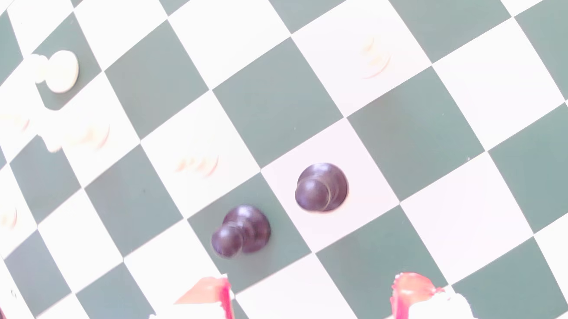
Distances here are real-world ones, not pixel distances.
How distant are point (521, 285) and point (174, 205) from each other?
0.139 metres

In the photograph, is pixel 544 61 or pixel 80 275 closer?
pixel 544 61

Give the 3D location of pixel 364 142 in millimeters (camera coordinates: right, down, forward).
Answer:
(29, -6, 192)

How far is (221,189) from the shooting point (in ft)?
0.671

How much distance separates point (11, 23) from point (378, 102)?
0.188m

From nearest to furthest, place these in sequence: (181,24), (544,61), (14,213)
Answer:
(544,61) < (181,24) < (14,213)

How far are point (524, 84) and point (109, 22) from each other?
0.559ft

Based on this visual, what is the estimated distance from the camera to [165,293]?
0.213 metres

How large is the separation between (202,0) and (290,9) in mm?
37

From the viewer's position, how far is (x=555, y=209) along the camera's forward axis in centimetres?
17.8

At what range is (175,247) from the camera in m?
0.210

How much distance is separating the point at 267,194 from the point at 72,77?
0.336 feet

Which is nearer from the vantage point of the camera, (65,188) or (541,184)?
(541,184)

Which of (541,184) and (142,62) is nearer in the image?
(541,184)

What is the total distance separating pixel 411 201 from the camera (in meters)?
0.189

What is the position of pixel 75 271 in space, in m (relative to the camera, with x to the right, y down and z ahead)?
(-0.098, 0.050, 0.223)

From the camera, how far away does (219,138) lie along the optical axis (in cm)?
20.3

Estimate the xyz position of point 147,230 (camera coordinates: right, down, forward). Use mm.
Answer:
(-57, 29, 213)

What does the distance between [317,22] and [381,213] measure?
7.4 cm

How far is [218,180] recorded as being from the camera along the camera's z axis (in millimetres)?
204

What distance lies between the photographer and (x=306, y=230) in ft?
0.651

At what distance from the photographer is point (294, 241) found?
200 millimetres

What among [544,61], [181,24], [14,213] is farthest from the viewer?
[14,213]
